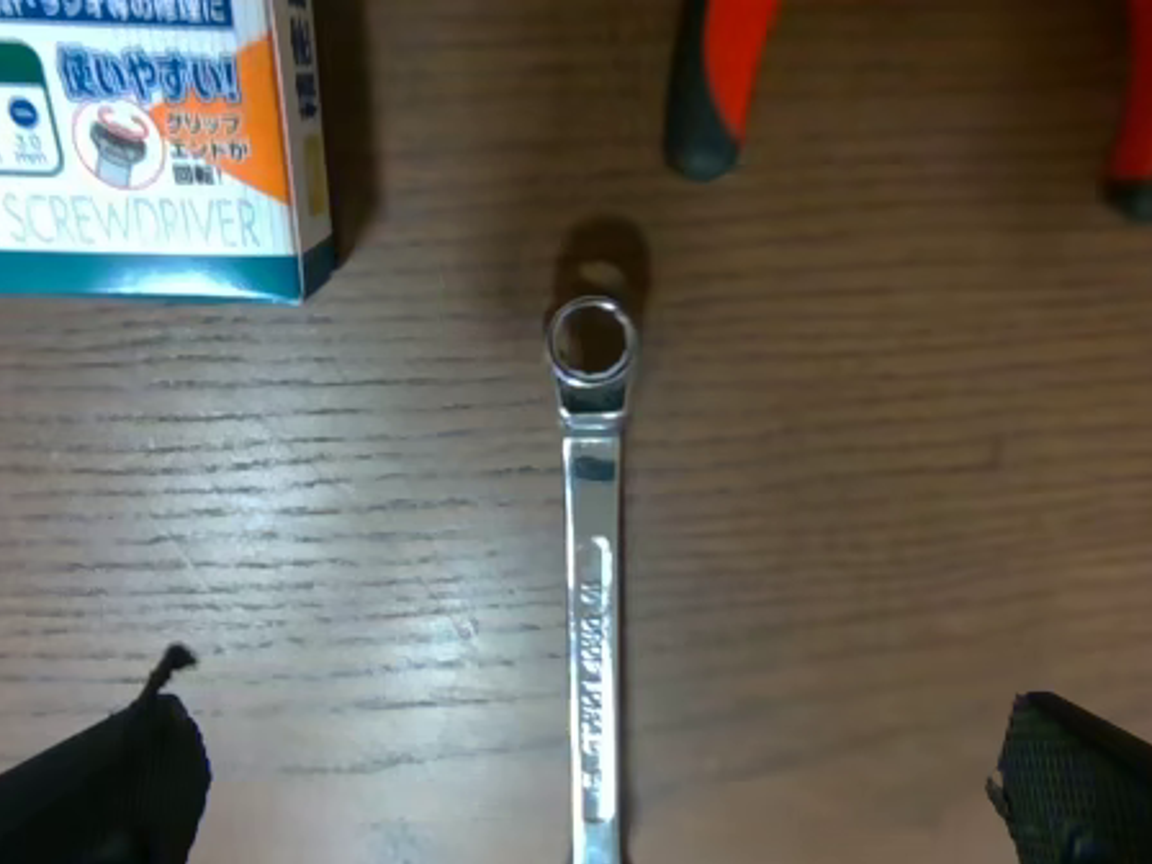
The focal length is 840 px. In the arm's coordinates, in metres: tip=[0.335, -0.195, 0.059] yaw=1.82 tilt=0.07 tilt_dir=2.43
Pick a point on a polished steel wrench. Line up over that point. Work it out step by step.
Polished steel wrench: at (592, 389)
Spot straight below the gripper: (574, 506)
Error right in the picture ≈ 0.003 m
Error up in the picture ≈ 0.026 m
Picture right, in the arm's axes = (cos(yaw), sin(yaw)) = (cos(1.82), sin(1.82)) = (-0.247, 0.969)
Picture up, in the arm's axes = (-sin(yaw), cos(yaw)) = (-0.969, -0.247)
Move = error right · picture right + error up · picture up = 0.003 · (-0.247, 0.969) + 0.026 · (-0.969, -0.247) = (-0.026, -0.004) m
New position = tip + move = (0.335, -0.195) + (-0.026, -0.004) = (0.309, -0.199) m
Distance to move = √((-0.026)² + (-0.004)²) = 0.026 m
Already lined up (within 0.02 m)? 0.026 ≥ 0.02, so no
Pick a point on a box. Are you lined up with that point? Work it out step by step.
Box: at (45, 145)
Spot straight below the gripper: (574, 506)
Error right in the picture ≈ -0.072 m
Error up in the picture ≈ 0.065 m
Picture right, in the arm's axes = (cos(yaw), sin(yaw)) = (cos(1.82), sin(1.82)) = (-0.247, 0.969)
Picture up, in the arm's axes = (-sin(yaw), cos(yaw)) = (-0.969, -0.247)
Move = error right · picture right + error up · picture up = -0.072 · (-0.247, 0.969) + 0.065 · (-0.969, -0.247) = (-0.045, -0.086) m
New position = tip + move = (0.335, -0.195) + (-0.045, -0.086) = (0.290, -0.281) m
Distance to move = √((-0.045)² + (-0.086)²) = 0.097 m
Lined up (within 0.02 m)? 0.097 ≥ 0.02, so no
